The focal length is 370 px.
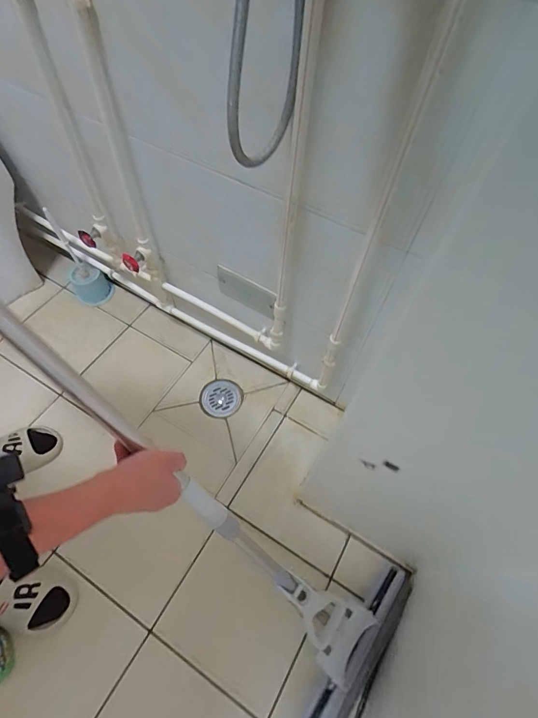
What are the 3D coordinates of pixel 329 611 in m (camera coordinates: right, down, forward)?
(0.116, 0.482, 0.701)

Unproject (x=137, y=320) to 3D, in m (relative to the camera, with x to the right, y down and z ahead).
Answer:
(-0.448, -0.131, 1.248)

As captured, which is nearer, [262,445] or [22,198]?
[262,445]

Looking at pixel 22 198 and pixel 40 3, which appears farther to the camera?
pixel 22 198

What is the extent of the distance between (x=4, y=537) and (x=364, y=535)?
817 mm

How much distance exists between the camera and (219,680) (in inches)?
30.77

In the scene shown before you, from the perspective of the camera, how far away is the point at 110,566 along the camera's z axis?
0.87 m

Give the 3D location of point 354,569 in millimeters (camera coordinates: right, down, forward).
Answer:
(205, 508, 883)

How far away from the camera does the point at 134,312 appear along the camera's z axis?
4.277 ft

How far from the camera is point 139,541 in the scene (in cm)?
89.1

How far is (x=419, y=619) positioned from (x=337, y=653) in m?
0.23

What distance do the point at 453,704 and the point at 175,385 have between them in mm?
995

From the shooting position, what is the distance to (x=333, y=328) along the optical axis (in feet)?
2.83

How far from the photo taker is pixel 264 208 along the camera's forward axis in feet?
2.24

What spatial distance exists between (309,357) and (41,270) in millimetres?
1032

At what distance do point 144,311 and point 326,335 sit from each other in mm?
692

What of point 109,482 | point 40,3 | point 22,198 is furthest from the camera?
point 22,198

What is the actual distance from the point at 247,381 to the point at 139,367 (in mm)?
352

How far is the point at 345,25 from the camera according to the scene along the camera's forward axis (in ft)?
1.28

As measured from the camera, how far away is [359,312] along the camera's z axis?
31.25 inches

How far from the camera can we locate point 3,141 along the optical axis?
1024 millimetres

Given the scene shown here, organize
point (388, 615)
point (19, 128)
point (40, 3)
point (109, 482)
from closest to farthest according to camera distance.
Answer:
point (109, 482) → point (40, 3) → point (388, 615) → point (19, 128)
